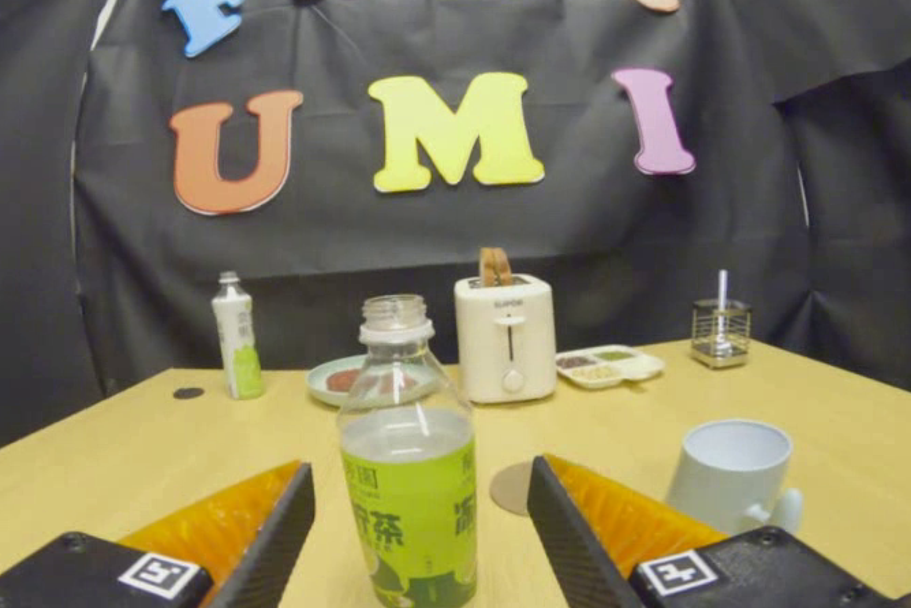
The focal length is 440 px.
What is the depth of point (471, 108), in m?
0.845
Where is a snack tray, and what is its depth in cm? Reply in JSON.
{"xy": [608, 364], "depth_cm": 60.1}
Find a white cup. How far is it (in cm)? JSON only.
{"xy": [732, 473], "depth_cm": 16.7}
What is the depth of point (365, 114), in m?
0.846
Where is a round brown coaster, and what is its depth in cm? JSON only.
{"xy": [511, 488], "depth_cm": 32.4}
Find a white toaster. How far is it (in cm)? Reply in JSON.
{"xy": [504, 336], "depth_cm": 50.8}
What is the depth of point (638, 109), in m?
0.826
